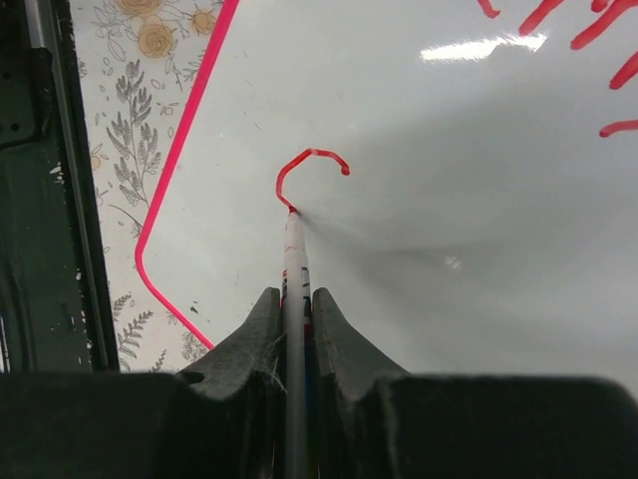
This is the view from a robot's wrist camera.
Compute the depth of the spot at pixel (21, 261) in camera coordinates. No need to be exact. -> Approximately 0.30 m.
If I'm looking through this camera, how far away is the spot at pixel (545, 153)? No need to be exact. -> Estimated at 0.14 m.
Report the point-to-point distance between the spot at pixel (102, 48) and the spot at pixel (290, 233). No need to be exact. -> They're about 0.25 m apart.
